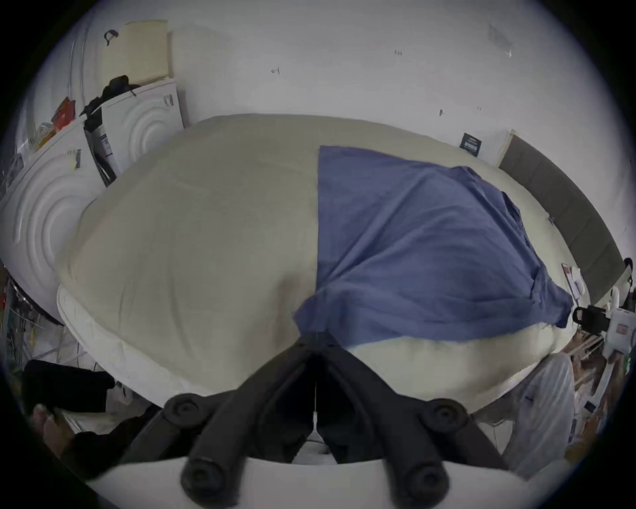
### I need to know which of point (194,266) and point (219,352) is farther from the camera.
point (194,266)

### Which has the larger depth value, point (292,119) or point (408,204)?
point (292,119)

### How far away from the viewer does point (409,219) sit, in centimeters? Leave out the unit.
28.6

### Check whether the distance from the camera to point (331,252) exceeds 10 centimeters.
Yes.

